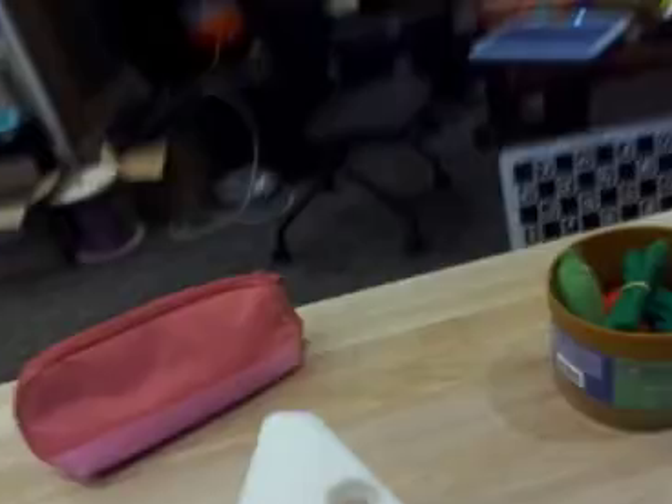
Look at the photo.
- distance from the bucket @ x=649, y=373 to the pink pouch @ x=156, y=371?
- 390 mm.
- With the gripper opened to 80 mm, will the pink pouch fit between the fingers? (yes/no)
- No.
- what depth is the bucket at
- 443 mm.
